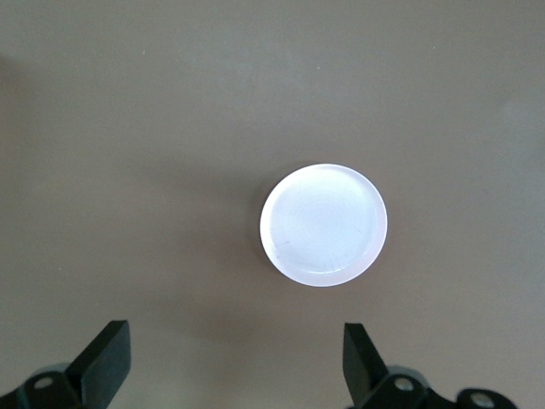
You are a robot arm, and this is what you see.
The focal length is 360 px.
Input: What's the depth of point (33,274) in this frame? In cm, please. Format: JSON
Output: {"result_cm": 56}
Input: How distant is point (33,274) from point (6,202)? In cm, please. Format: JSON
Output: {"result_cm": 12}
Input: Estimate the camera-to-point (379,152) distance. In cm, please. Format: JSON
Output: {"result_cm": 53}
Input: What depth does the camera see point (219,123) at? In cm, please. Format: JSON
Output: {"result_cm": 51}
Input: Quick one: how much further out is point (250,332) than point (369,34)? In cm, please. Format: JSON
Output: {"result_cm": 10}
